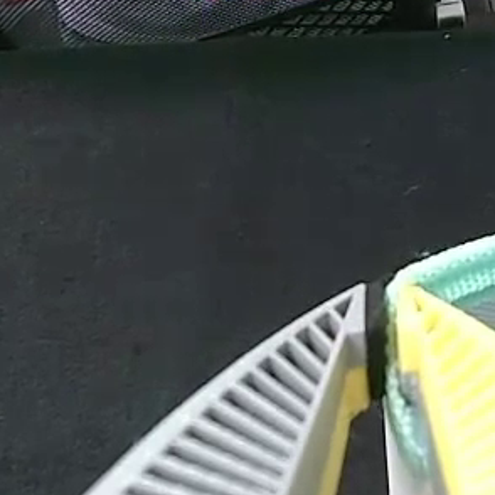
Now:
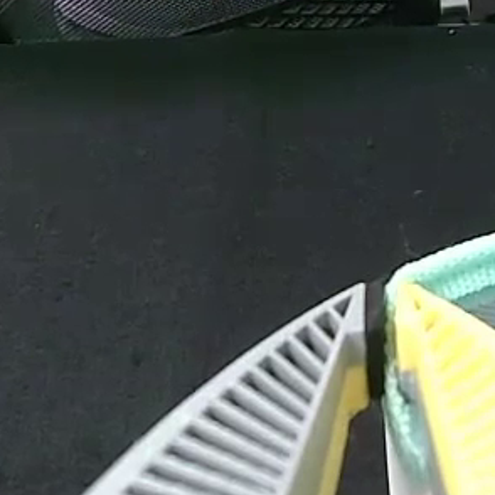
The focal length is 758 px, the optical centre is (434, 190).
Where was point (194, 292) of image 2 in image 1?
[195, 284]
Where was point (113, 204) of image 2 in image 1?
[116, 201]
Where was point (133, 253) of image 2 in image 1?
[136, 247]
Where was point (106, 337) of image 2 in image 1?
[109, 328]
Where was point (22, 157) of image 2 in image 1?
[27, 156]
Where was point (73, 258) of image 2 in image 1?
[76, 252]
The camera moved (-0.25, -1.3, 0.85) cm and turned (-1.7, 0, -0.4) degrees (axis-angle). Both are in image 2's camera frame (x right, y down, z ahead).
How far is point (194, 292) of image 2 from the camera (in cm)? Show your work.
In image 1: (195, 284)
Lens distortion: small
Without the rotation = (195, 284) rotated by (1.7, 0, 0.4) degrees = (195, 260)
Shift in y = 260 - 292 = -32 px
Pixels from centre = 260 - 190 = 70 px
Depth = (focal length * move down - pixels from centre * move ahead) / shift = (758 * (-1.3) - 70 * 0.85) / (-32) = (-985.4 - 59.5) / (-32) = -1044.9 / (-32) = 32.7 cm
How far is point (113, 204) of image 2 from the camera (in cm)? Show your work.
In image 1: (116, 201)
Lens distortion: small
Without the rotation = (116, 201) rotated by (1.7, 0, 0.4) degrees = (116, 176)
Shift in y = 176 - 204 = -28 px
Pixels from centre = 176 - 190 = -14 px
Depth = (focal length * move down - pixels from centre * move ahead) / shift = (758 * (-1.3) - (-14) * 0.85) / (-28) = (-985.4 - (-11.9)) / (-28) = -973.5 / (-28) = 34.8 cm
